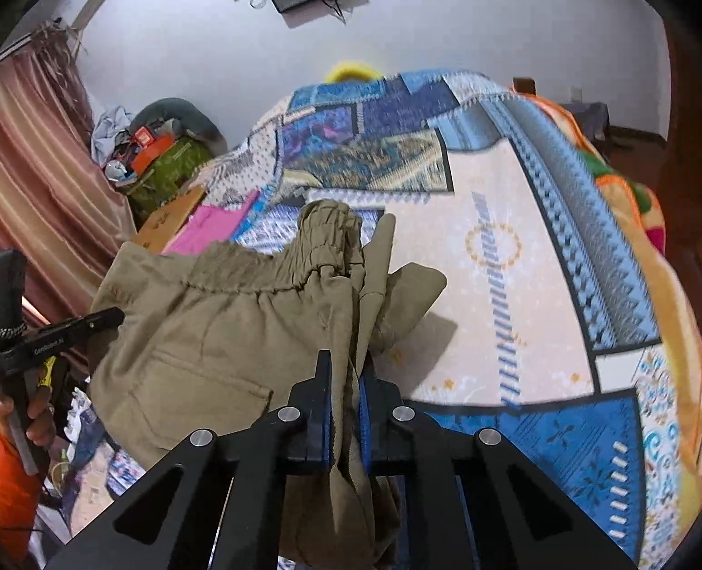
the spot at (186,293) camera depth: 20.6 centimetres
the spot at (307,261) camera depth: 15.3 centimetres
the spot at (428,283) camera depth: 15.5 centimetres
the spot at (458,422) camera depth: 14.4 centimetres
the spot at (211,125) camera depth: 133.6 centimetres
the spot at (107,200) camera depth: 121.8 centimetres
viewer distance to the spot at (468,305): 20.2 centimetres
